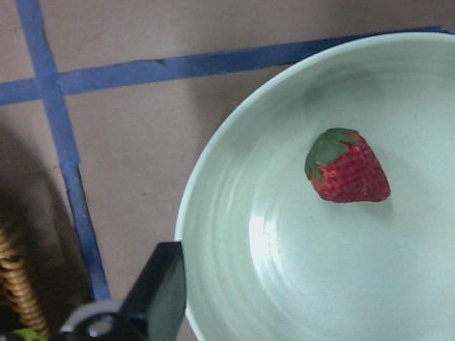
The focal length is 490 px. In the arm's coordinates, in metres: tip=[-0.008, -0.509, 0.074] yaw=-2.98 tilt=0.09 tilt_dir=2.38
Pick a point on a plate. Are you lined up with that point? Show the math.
Plate: at (312, 290)
Where the gripper would land: (317, 196)
Error right in the image ≈ -0.003 m
Error up in the image ≈ -0.059 m
Image right, in the arm's axes = (cos(yaw), sin(yaw)) = (cos(-2.98), sin(-2.98)) = (-0.987, -0.161)
Image up, in the arm's axes = (-sin(yaw), cos(yaw)) = (0.161, -0.987)
Move = error right × image right + error up × image up = -0.003 × (-0.987, -0.161) + (-0.059) × (0.161, -0.987) = (-0.007, 0.059) m
Target = tip + move = (-0.008, -0.509) + (-0.007, 0.059) = (-0.015, -0.450) m
Length of the move = √((-0.007)² + 0.059²) = 0.059 m
Lined up (within 0.02 m)? 0.059 ≥ 0.02, so no
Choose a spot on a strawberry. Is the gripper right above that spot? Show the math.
Strawberry: at (344, 172)
Where the gripper would land: (317, 196)
Error right in the image ≈ 0.010 m
Error up in the image ≈ 0.011 m
Image right, in the arm's axes = (cos(yaw), sin(yaw)) = (cos(-2.98), sin(-2.98)) = (-0.987, -0.161)
Image up, in the arm's axes = (-sin(yaw), cos(yaw)) = (0.161, -0.987)
Move = error right × image right + error up × image up = 0.010 × (-0.987, -0.161) + 0.011 × (0.161, -0.987) = (-0.008, -0.012) m
Target = tip + move = (-0.008, -0.509) + (-0.008, -0.012) = (-0.016, -0.521) m
Length of the move = √((-0.008)² + (-0.012)²) = 0.014 m
Lined up (within 0.02 m)? 0.014 < 0.02, so yes
